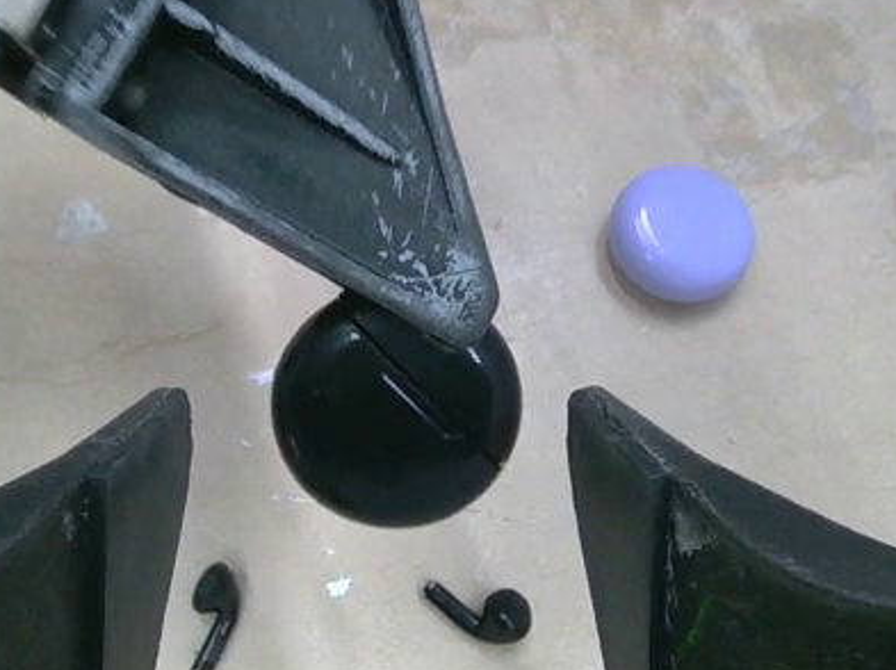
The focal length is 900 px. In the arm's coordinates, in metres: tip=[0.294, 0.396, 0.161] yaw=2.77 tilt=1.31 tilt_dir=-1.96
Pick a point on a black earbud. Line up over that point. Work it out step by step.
Black earbud: pixel (504, 618)
Going straight down, the gripper lands at: (372, 441)
Gap right in the picture ~ 0.045 m
Gap up in the picture ~ -0.023 m
Picture right, in the arm's axes = (cos(yaw), sin(yaw)) = (cos(2.77), sin(2.77)) = (-0.932, 0.363)
Picture up, in the arm's axes = (-sin(yaw), cos(yaw)) = (-0.363, -0.932)
Move = gap right * picture right + gap up * picture up = 0.045 * (-0.932, 0.363) + (-0.023) * (-0.363, -0.932) = (-0.034, 0.038) m
New position = tip + move = (0.294, 0.396) + (-0.034, 0.038) = (0.260, 0.434) m
Distance to move = sqrt((-0.034)**2 + 0.038**2) = 0.051 m
Lined up already (within 0.02 m)? 0.051 >= 0.02, so no
